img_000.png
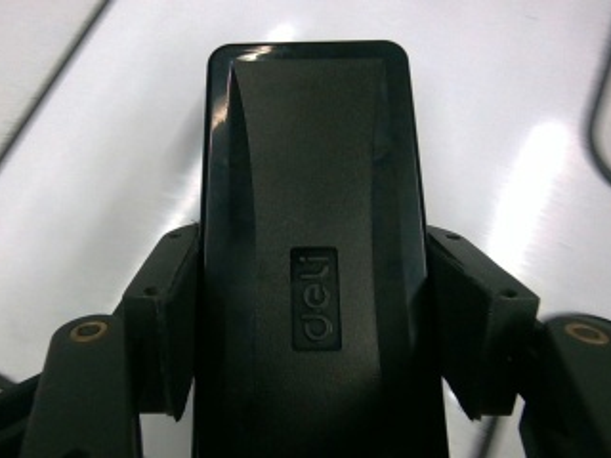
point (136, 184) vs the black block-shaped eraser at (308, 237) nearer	the black block-shaped eraser at (308, 237)
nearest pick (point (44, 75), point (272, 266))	point (272, 266)
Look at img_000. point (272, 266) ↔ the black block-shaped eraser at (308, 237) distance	1 cm
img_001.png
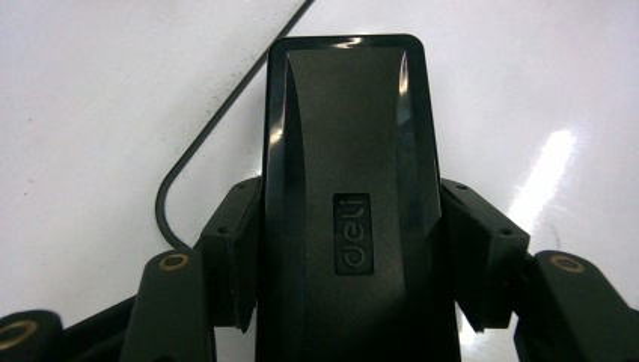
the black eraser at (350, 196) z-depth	8 cm
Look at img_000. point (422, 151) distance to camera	13 cm
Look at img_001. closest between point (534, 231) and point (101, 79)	point (534, 231)
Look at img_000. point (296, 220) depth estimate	8 cm
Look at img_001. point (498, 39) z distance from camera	14 cm
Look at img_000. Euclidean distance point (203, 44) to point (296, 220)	9 cm
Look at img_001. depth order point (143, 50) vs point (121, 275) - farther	point (143, 50)
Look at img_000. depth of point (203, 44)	14 cm
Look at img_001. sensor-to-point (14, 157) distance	13 cm
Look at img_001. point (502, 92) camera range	13 cm
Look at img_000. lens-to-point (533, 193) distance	12 cm
